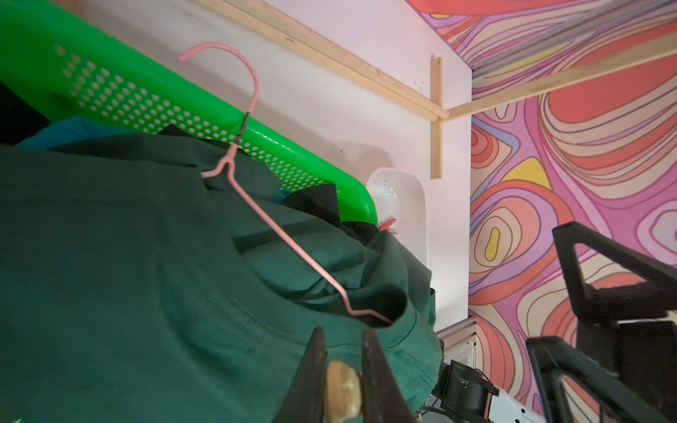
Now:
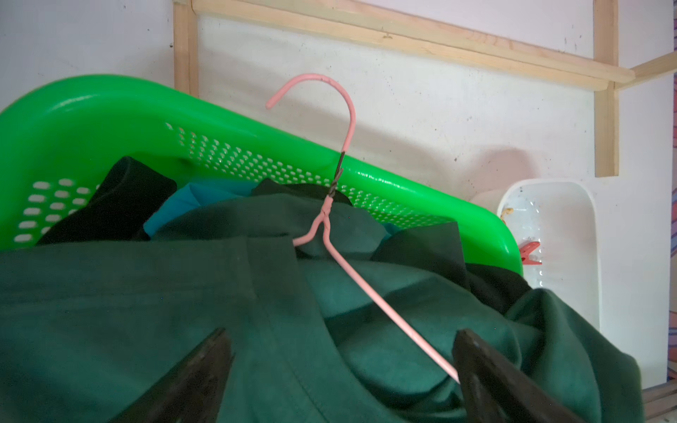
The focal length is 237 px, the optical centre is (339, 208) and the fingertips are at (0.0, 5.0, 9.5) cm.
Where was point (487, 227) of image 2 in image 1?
[356, 192]
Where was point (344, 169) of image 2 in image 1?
[248, 127]
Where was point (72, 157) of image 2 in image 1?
out of view
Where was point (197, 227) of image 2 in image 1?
[99, 152]
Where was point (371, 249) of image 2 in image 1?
[268, 194]
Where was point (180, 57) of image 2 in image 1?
out of view
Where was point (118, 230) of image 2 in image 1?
out of view
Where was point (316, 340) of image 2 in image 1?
[221, 243]
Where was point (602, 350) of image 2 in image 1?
[414, 266]
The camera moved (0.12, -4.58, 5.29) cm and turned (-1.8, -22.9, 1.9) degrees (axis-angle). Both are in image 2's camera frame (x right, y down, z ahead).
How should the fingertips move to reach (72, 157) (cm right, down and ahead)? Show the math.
Match in image 1: out of view, so can't triangulate
Estimated depth ≈ 14.6 cm
Right of the camera ≈ -16.6 cm
Down from the camera ≈ -2.9 cm
From the fingertips = (right, down, depth) − fingertips = (-16.6, -2.9, 14.6) − (0.0, 5.0, 9.5) = (-16.6, -7.9, 5.1) cm
Between the fingers? no
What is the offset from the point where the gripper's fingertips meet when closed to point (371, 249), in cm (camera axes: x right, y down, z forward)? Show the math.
Match in image 1: (268, 194)
Lens distortion: small
Without the rotation = (268, 194) rotated by (1.8, 22.9, -1.9) degrees = (364, 188)
Parallax in y = 188 − 249 = -61 px
Pixels from centre = 188 − 208 = -20 px
Depth = (focal length × move down − pixels from centre × move ahead) ÷ parallax = (237 × (-4.58) − (-20) × 5.29) ÷ (-61) = (-1085.46 − (-105.8)) ÷ (-61) = -979.66 ÷ (-61) = 16.1 cm
Right of the camera ≈ 2.2 cm
Down from the camera ≈ 2.6 cm
From the fingertips = (right, down, depth) − fingertips = (2.2, 2.6, 16.1) − (0.0, 5.0, 9.5) = (2.2, -2.4, 6.6) cm
Between the fingers? no
